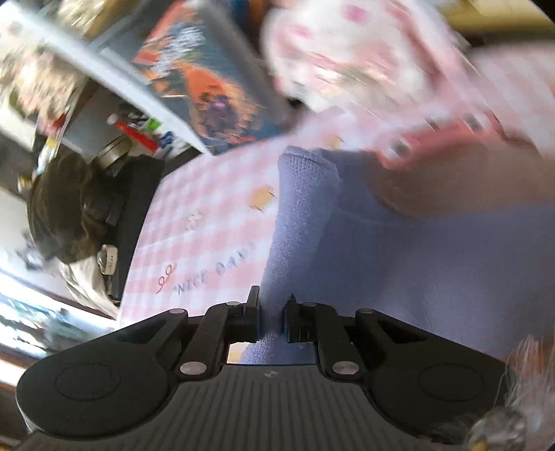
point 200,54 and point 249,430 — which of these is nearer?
point 249,430

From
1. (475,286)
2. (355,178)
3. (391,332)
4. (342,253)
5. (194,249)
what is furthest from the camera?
(194,249)

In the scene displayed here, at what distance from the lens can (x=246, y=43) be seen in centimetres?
27.7

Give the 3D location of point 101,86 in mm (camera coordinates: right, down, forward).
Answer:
(-565, -489, 636)

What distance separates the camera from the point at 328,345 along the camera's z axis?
0.07 metres

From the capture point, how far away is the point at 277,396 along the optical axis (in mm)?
47

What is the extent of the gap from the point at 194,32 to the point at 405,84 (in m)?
0.25

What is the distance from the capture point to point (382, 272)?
0.19 metres

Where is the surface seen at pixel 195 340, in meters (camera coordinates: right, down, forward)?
(-0.021, 0.032, 0.068)

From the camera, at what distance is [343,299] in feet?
0.61

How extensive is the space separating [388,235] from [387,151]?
91 millimetres

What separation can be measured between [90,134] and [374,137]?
782 mm

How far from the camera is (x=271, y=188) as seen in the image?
1.027 ft

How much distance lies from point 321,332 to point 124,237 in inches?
20.95

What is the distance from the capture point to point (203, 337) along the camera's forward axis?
7.0 centimetres

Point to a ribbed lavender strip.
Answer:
[298,215]

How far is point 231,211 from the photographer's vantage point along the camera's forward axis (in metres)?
0.34

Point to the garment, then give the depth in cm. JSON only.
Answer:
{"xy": [433, 270], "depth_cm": 16.3}

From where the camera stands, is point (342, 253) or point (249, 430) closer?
point (249, 430)
